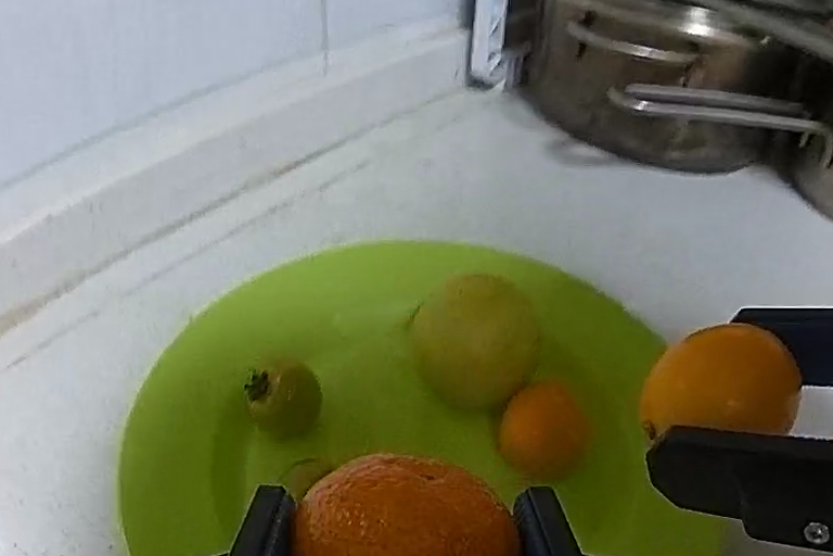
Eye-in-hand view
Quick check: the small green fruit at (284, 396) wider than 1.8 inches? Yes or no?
no
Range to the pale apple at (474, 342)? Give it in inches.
about 9.2 inches
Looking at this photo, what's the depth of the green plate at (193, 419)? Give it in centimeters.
about 23.8 centimeters
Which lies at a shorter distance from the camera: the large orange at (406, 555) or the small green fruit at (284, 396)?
the large orange
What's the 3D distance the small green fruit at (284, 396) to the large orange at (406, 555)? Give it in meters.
about 0.144 meters
